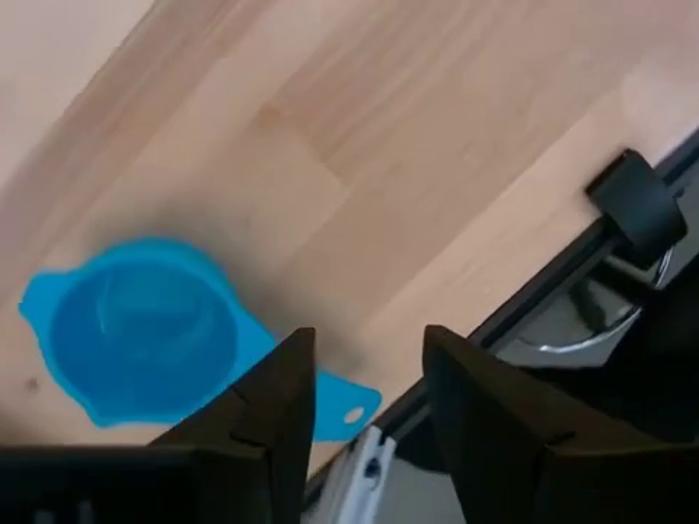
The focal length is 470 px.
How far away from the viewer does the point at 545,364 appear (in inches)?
9.52

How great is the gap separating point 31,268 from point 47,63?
2.94 inches

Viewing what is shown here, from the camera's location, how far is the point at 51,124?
0.155 meters

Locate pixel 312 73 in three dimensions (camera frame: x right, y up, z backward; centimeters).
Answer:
(-1.4, 6.8, -17.0)

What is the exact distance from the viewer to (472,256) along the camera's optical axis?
21.7 cm

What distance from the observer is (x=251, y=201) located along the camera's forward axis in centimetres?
18.2

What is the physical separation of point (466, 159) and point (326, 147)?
59 millimetres

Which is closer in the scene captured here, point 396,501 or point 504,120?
point 504,120

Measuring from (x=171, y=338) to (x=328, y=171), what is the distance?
0.091 meters

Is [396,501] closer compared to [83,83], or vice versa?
[83,83]

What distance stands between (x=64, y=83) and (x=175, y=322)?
0.093 metres

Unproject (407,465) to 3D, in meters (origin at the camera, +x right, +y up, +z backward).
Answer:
(0.030, -0.106, -0.247)

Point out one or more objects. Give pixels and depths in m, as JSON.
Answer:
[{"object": "light blue cup", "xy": [146, 334], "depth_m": 0.181}]

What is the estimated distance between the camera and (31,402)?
0.192 m

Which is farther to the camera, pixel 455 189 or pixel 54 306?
pixel 455 189

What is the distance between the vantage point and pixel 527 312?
0.227 metres

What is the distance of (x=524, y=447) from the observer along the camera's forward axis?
0.062 m

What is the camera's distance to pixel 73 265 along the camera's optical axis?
0.573 ft
